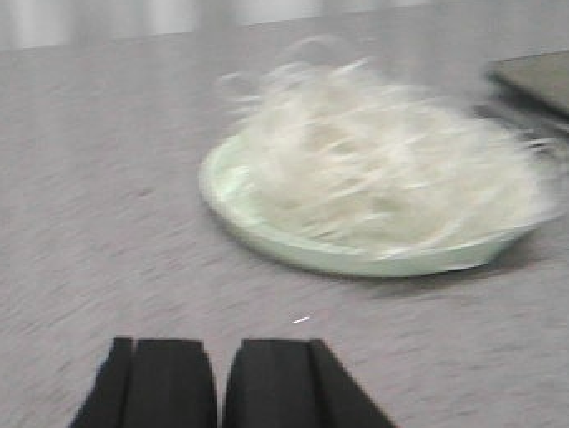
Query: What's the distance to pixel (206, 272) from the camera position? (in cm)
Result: Around 40.4 cm.
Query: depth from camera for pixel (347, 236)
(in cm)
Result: Around 38.5 cm.
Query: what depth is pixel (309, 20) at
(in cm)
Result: Around 82.4 cm.
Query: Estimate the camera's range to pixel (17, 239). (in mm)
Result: Around 434 mm.
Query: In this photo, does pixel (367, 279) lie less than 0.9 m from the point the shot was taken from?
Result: Yes.
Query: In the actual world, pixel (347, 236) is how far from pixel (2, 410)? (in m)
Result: Around 0.171 m.
